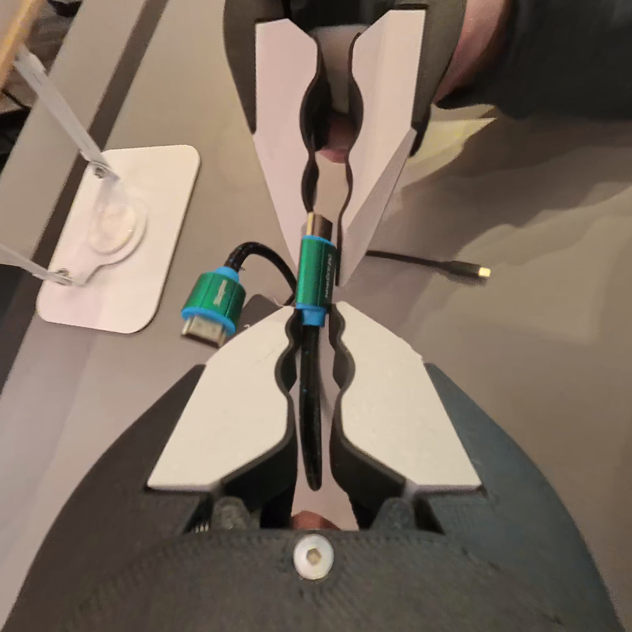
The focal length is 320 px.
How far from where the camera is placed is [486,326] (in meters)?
0.239

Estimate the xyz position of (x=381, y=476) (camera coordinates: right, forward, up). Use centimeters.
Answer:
(1.3, 6.3, -3.3)

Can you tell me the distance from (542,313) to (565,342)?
24mm

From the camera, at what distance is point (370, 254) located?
280 millimetres

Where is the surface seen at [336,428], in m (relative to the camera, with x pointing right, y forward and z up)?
(0.005, 0.073, -0.026)

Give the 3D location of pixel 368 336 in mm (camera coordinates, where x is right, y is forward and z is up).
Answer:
(17, 105, -7)

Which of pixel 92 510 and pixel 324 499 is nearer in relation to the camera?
pixel 92 510

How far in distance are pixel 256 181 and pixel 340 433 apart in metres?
0.324

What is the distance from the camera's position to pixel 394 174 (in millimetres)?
128

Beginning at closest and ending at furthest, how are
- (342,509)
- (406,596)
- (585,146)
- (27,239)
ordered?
1. (406,596)
2. (342,509)
3. (585,146)
4. (27,239)

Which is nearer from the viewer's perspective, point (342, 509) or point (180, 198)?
point (342, 509)

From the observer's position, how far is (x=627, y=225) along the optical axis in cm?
23.4

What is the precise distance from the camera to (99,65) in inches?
19.16

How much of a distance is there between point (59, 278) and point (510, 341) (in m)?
0.421

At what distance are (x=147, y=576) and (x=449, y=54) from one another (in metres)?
0.169

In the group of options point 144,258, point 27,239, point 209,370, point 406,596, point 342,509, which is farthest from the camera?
point 27,239

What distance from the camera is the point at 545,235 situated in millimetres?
247

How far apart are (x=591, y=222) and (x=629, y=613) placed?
24.8 centimetres

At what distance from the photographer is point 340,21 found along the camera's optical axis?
14.1 centimetres

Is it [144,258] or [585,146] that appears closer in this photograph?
[585,146]

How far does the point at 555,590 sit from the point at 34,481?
0.425 metres

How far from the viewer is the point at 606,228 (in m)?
0.237

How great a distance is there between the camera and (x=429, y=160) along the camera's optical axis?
0.294 m
